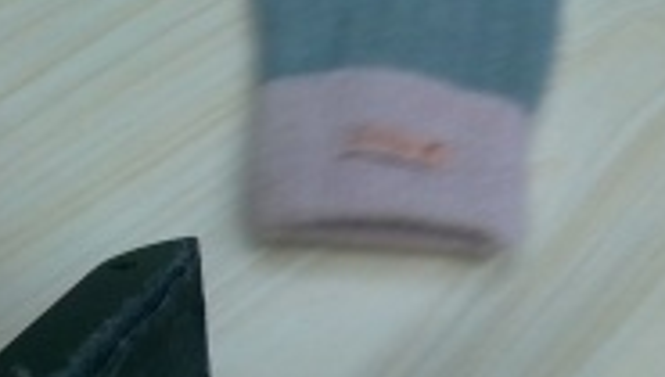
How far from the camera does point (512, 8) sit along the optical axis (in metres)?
0.272

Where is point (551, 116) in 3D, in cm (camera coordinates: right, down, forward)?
(7.4, -2.4, 25.7)

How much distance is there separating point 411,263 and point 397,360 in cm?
3.0

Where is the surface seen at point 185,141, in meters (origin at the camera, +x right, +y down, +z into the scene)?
(-0.043, -0.014, 0.245)

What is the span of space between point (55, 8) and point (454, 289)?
0.159m

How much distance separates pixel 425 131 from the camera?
22.6cm

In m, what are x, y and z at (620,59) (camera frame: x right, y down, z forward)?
(0.104, -0.047, 0.273)

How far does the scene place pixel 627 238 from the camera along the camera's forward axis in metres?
0.234

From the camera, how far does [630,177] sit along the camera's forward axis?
0.808ft

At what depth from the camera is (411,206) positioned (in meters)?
0.214

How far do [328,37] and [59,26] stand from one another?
87 millimetres

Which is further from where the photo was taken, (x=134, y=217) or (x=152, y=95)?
(x=152, y=95)

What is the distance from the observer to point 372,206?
0.699 ft

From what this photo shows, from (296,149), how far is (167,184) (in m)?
0.041

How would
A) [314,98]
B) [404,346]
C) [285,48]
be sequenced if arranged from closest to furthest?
[404,346], [314,98], [285,48]

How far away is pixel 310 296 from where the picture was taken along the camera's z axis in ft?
0.721

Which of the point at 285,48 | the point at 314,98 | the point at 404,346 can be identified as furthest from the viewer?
the point at 285,48

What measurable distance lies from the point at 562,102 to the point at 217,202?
0.120 metres

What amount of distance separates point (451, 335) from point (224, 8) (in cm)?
13.6

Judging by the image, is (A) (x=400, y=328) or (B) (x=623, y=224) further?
(B) (x=623, y=224)

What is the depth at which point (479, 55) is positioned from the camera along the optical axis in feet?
0.834

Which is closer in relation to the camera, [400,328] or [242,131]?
[400,328]

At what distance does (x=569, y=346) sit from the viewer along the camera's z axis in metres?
0.215
